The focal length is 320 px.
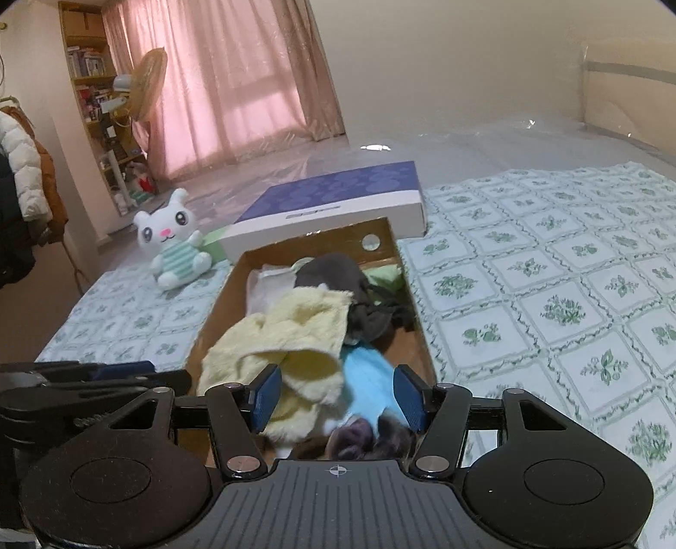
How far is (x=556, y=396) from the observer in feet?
0.680

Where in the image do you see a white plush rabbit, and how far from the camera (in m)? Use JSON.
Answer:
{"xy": [174, 242], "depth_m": 0.539}

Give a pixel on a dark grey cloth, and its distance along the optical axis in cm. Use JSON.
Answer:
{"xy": [338, 276], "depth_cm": 32.7}

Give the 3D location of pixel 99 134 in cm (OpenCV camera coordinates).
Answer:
(-145.5, -89.0, 143.9)

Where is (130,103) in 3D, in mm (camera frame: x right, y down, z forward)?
(-1122, -955, 1305)

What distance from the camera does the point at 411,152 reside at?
0.978 m

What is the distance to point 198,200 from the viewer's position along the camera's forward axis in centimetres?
121.5

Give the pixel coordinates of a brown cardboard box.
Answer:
(420, 336)

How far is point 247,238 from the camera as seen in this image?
0.545 m

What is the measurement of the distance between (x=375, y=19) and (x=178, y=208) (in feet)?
3.598

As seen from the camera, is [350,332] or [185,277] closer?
[350,332]

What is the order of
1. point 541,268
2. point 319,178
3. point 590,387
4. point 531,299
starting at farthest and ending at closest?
point 319,178 → point 541,268 → point 531,299 → point 590,387

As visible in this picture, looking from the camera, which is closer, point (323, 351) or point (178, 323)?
point (323, 351)

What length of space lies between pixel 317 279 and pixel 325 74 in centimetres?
176.9

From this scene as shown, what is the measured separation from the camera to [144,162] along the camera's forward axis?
1929mm

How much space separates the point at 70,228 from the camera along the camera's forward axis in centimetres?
133.7

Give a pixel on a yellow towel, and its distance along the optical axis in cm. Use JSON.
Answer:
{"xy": [286, 336], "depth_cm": 23.6}

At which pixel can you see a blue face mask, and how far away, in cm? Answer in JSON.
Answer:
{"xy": [368, 379], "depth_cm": 25.4}

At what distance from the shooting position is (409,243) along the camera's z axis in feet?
1.547

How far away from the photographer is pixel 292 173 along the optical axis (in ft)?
3.486

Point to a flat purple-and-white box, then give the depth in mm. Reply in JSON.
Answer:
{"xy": [338, 207], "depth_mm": 516}

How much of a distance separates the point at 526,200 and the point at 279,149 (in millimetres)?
1763

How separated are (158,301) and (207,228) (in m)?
0.335
